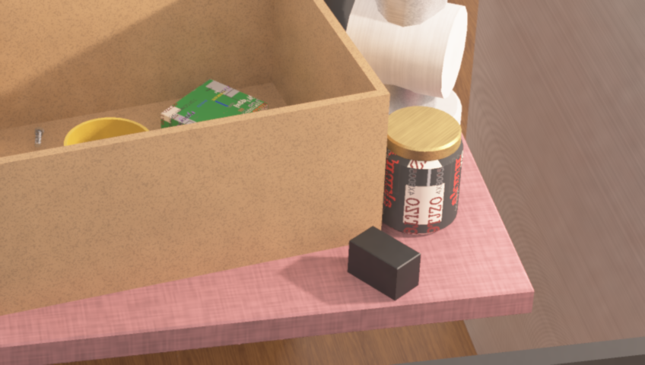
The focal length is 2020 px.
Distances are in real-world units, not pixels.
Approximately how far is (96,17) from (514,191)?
1.067 metres

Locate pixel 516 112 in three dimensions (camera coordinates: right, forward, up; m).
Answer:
(0.281, 2.931, 0.101)

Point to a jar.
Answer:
[421,170]

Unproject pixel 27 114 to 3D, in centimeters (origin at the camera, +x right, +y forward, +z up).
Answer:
(-30.6, 209.6, 7.1)

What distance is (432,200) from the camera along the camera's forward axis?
6.400 ft

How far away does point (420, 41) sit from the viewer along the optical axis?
6.604 feet

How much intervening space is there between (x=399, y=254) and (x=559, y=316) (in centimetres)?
96.6

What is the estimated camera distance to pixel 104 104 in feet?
6.968

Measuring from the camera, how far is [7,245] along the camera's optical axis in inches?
71.45

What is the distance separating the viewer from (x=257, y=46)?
2.151 m

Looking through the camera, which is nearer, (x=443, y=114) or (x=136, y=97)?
(x=443, y=114)

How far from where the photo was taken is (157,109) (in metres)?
2.137

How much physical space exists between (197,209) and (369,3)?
0.311 m

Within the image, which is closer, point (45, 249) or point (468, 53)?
point (45, 249)

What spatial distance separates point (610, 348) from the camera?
1.547m

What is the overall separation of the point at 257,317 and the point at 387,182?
195 millimetres

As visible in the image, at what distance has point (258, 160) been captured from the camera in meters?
1.862

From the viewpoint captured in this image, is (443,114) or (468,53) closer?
(443,114)
